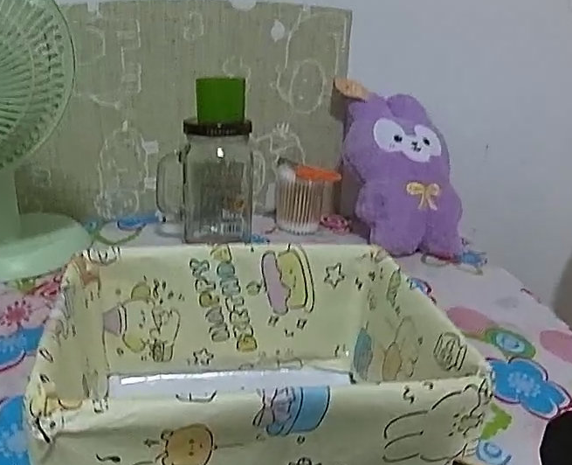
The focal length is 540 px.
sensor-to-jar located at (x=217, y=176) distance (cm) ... 55.0
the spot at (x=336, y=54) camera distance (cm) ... 68.1
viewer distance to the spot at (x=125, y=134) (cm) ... 65.2
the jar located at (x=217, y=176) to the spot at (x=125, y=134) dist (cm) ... 17.8
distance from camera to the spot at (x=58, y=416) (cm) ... 16.6
